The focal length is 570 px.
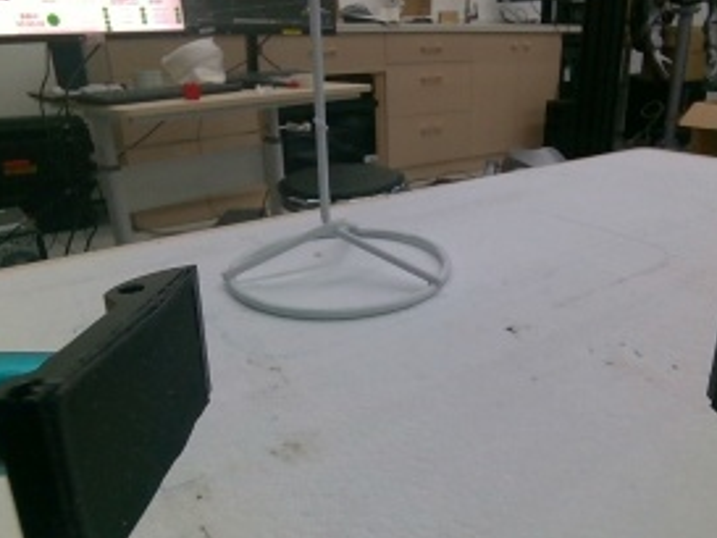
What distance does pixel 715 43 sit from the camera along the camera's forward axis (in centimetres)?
339.3

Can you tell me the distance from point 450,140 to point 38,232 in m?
2.311

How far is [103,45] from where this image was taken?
6.115 ft

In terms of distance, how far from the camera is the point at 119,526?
0.069m

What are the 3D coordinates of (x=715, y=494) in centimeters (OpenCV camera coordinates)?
(11.4, 7.2, 17.3)

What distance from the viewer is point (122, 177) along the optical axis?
1.815 m

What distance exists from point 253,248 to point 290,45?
2.178 meters

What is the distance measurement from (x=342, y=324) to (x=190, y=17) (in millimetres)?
1770

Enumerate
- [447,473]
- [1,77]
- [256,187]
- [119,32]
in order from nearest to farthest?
[447,473], [119,32], [256,187], [1,77]

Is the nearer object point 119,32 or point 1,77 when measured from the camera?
point 119,32

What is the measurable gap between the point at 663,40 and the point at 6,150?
3.554 m

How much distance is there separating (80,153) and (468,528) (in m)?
2.718

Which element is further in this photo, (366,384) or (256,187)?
(256,187)

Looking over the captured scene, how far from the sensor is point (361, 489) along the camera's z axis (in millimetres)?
188

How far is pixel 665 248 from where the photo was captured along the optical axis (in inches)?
14.71

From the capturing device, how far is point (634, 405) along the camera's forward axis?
8.58 inches

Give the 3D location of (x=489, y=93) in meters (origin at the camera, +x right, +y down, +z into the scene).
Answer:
(0.782, -1.041, 3.314)

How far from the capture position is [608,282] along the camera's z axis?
32.7 centimetres

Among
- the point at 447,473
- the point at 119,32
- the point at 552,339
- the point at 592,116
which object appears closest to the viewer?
the point at 447,473

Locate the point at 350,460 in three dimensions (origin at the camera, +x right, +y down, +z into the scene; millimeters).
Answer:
(-2, 67, 201)

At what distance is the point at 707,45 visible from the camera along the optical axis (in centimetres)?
341.1

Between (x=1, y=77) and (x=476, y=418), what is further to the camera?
(x=1, y=77)

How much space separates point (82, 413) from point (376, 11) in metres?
3.504
